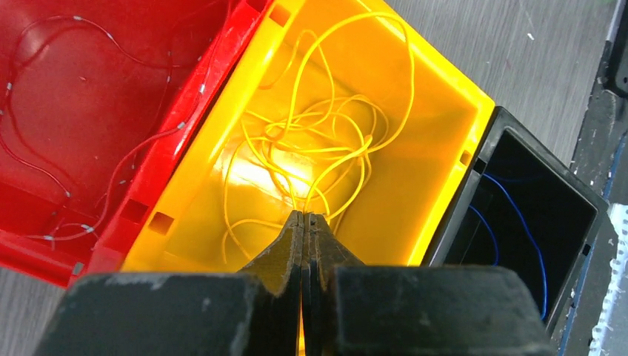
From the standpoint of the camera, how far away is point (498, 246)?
0.809 ft

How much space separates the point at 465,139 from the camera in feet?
0.528

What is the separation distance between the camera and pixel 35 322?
0.171m

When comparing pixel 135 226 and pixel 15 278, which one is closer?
pixel 135 226

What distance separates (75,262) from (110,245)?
0.042m

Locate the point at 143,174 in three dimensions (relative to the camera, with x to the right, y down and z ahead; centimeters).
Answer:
(-6.0, -0.1, 11.2)

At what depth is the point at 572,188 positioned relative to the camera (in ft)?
0.644

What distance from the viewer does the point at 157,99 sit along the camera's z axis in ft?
0.585

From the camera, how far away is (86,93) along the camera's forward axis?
16.7cm

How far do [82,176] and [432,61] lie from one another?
0.619 feet

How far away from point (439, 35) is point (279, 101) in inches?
5.45

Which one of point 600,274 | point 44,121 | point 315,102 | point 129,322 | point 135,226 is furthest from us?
point 600,274

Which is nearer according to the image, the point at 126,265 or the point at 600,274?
the point at 126,265

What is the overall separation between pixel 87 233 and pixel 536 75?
1.167 feet

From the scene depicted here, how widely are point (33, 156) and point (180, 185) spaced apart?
10.7 cm

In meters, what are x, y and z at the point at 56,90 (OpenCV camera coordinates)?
(-0.132, -0.045, 0.162)

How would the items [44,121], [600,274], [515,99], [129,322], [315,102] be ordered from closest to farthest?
[129,322]
[44,121]
[315,102]
[515,99]
[600,274]

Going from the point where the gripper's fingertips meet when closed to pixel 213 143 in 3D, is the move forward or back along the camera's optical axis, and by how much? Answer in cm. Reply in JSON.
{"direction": "back", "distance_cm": 3.2}

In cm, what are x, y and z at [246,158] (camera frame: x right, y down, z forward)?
(-4.2, -1.3, 19.8)

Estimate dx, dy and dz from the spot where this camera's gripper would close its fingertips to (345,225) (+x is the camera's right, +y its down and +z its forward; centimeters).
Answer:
(2.4, 1.3, 6.6)

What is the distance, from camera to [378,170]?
0.214 m

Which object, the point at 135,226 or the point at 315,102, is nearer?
the point at 135,226

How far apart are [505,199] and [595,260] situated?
0.175m

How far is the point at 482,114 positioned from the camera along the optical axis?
0.533 feet

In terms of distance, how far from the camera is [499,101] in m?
0.271

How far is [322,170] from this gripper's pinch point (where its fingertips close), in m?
0.072

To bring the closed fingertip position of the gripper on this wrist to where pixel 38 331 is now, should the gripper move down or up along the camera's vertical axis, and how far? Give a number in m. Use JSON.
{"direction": "down", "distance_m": 0.064}
